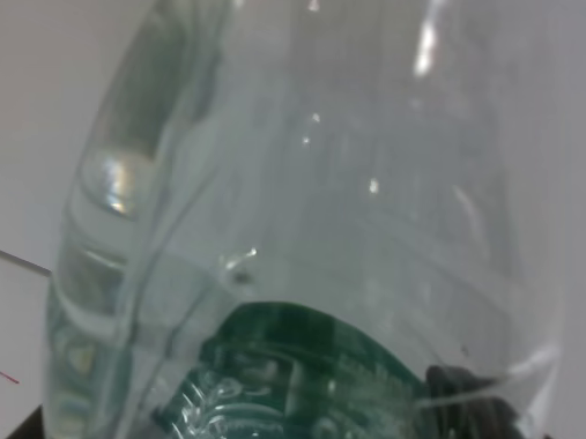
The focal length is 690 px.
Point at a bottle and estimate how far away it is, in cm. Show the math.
Location: (304, 270)
Edge pixels: (58, 258), (556, 258)
Span in pixels = 556 - 58 = 498 px
Actual span ≈ 19.9 cm
Distance from the camera = focal length × actual span / span in pixels = 690 × 19.9 / 498 = 27.6 cm
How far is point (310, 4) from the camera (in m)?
0.23
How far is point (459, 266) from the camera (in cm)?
25.7
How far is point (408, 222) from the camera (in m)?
0.26
